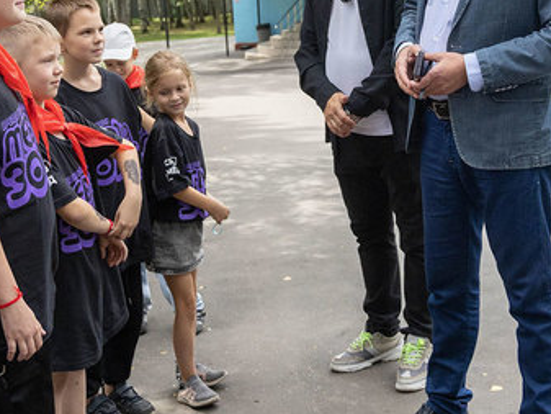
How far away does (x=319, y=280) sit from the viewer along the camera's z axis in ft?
19.6

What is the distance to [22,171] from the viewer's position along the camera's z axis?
2.64m

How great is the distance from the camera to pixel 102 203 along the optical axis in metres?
3.69

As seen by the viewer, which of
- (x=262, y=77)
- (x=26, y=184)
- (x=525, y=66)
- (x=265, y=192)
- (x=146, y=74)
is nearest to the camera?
(x=26, y=184)

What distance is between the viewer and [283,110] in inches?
574

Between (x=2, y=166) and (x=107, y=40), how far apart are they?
2243 millimetres

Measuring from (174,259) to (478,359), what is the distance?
160 cm

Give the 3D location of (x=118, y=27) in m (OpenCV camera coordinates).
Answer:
(-0.81, -0.92, 4.64)

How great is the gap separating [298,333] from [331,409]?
97 centimetres

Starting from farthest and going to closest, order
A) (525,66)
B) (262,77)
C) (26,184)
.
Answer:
(262,77)
(525,66)
(26,184)

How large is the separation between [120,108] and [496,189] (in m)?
1.55

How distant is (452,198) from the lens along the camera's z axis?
141 inches

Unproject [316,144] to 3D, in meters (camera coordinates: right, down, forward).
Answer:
(0.49, -0.75, 11.09)

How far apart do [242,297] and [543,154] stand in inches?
110

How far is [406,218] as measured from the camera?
4.35m

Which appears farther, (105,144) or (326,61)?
(326,61)

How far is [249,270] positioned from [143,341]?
1.31m

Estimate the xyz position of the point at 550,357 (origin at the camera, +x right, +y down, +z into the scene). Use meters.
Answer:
(0.97, 0.53, 3.37)

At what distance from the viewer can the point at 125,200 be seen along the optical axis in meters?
3.54

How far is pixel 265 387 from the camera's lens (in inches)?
173

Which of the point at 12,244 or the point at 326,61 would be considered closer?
the point at 12,244

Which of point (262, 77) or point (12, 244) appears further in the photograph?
point (262, 77)

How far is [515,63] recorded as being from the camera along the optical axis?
316 cm
